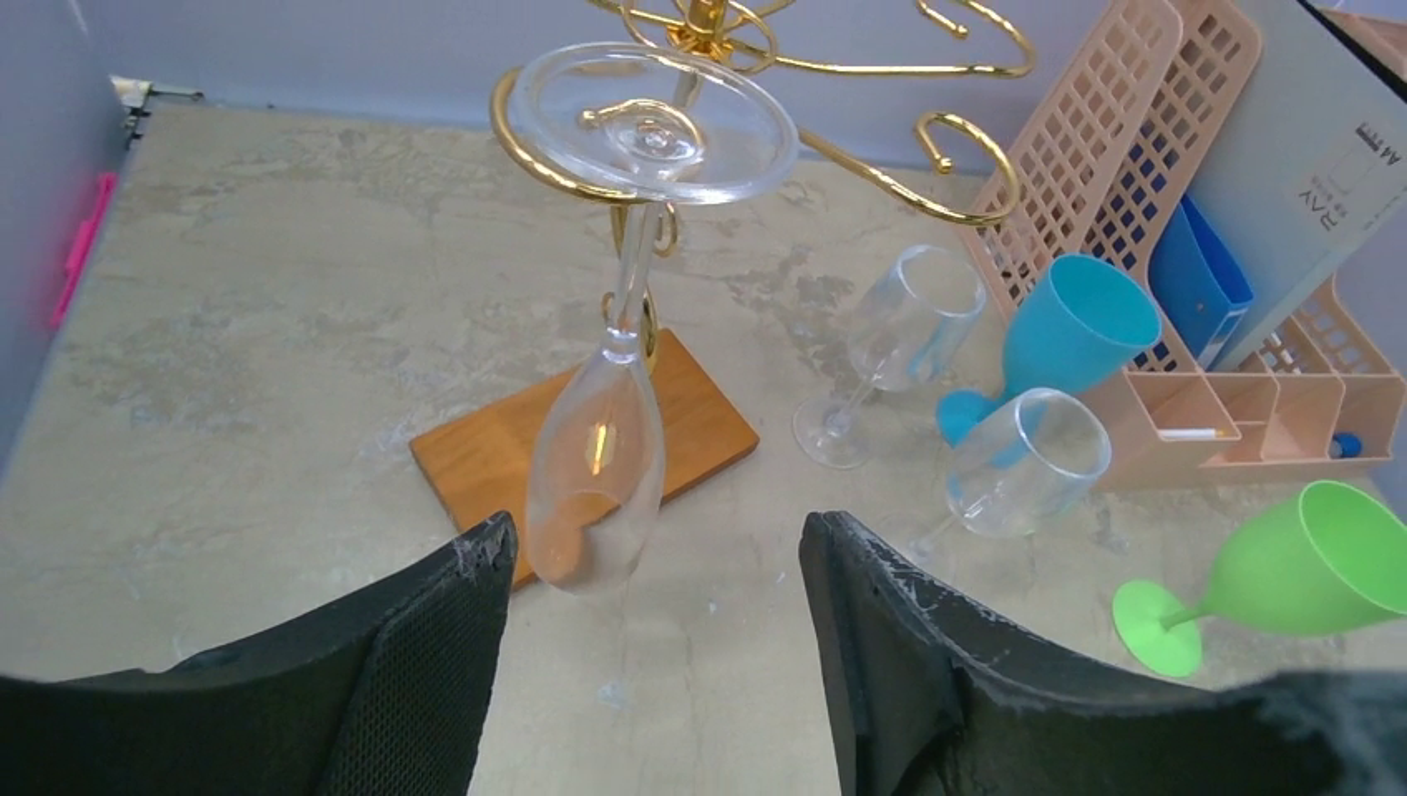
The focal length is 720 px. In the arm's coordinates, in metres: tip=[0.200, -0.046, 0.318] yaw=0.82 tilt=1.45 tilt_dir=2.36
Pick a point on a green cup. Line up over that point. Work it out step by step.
Green cup: at (1306, 579)
Where the gripper would land: (569, 767)
Offset right in the image ≈ 0.396 m
Offset up in the image ≈ 0.085 m
Image right, in the arm's axes = (cos(yaw), sin(yaw)) = (cos(0.82), sin(0.82)) = (0.682, 0.731)
Image up, in the arm's axes = (-sin(yaw), cos(yaw)) = (-0.731, 0.682)
Move = offset right × image right + offset up × image up = 0.396 × (0.682, 0.731) + 0.085 × (-0.731, 0.682) = (0.208, 0.347) m
Target = tip + move = (0.200, -0.046) + (0.208, 0.347) = (0.408, 0.301) m
Distance to move = √(0.208² + 0.347²) = 0.405 m
Already lined up (within 0.02 m)? 0.405 ≥ 0.02, so no
